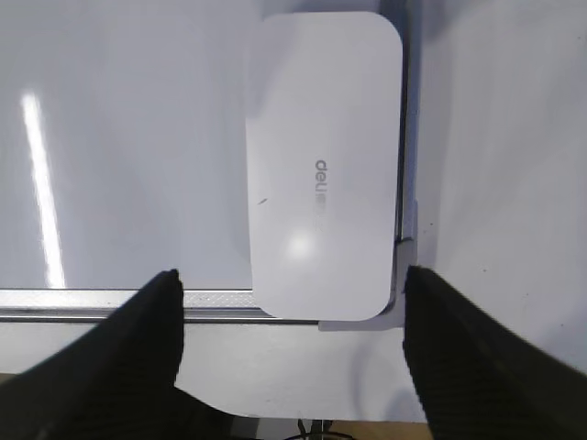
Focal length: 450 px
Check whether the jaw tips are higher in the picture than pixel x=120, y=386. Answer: Yes.
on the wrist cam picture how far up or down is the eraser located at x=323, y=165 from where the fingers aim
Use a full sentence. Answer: Seen from the wrist camera, the eraser located at x=323, y=165 sits off the gripper axis vertically, at 0.5 inches up.
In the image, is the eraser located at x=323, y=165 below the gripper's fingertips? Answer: No.
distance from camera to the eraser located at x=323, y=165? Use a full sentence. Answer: Measured from the camera, the eraser located at x=323, y=165 is 7.2 inches away.
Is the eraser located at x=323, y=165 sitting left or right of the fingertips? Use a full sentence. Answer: The eraser located at x=323, y=165 is positioned to the gripper's right.
